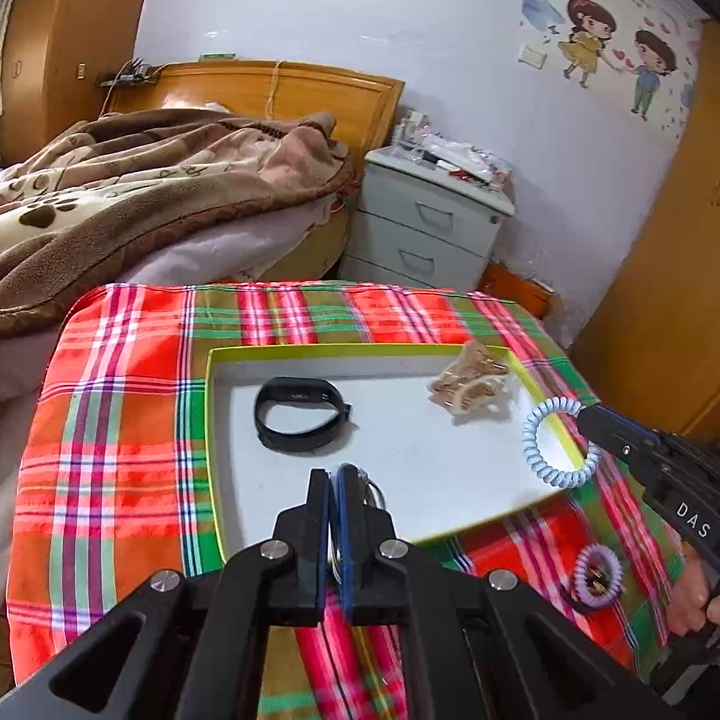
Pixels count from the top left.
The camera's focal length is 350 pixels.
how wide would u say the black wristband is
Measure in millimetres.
66
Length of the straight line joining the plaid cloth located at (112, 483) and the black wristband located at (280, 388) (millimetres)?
132
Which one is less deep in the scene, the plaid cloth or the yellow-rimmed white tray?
plaid cloth
